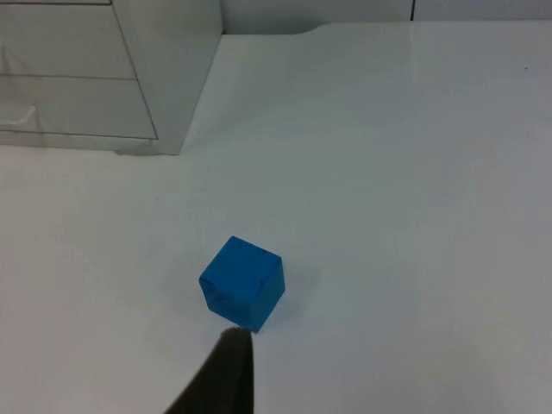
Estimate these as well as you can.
depth to the blue block @ <242, 281> ... 41.2 cm.
depth to the cabinet @ <168, 78> ... 54.2 cm.
depth to point <518, 162> ... 53.6 cm.
depth to point <100, 255> ... 49.6 cm.
depth to point <276, 95> ... 63.8 cm.
depth to point <379, 103> ... 61.4 cm.
